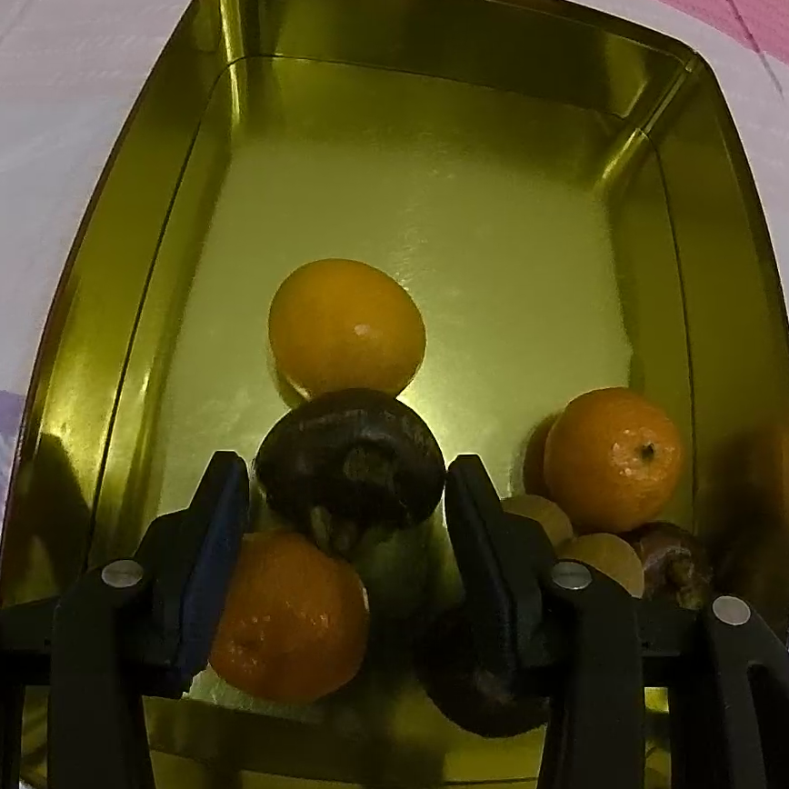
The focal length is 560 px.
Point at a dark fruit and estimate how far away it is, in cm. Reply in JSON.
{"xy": [353, 463], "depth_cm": 10.2}
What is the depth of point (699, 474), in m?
0.145
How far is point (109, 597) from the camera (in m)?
0.068
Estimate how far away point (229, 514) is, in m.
0.096
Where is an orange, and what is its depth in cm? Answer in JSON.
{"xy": [293, 623], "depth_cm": 10.0}
